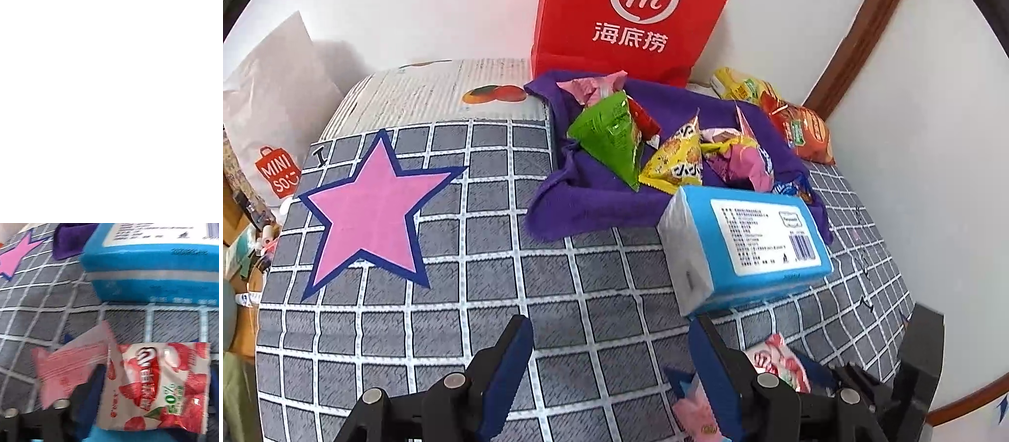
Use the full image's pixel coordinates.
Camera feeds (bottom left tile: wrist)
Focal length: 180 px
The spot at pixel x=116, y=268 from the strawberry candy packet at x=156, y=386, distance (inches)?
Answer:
~3.4 in
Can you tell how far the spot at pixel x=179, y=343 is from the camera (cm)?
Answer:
~11.3 cm
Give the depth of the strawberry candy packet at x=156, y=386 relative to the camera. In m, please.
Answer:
~0.104 m
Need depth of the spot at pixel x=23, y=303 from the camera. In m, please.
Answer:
~0.218 m
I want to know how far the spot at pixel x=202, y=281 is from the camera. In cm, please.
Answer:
~11.4 cm
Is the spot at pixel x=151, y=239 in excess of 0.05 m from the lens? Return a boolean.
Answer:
True
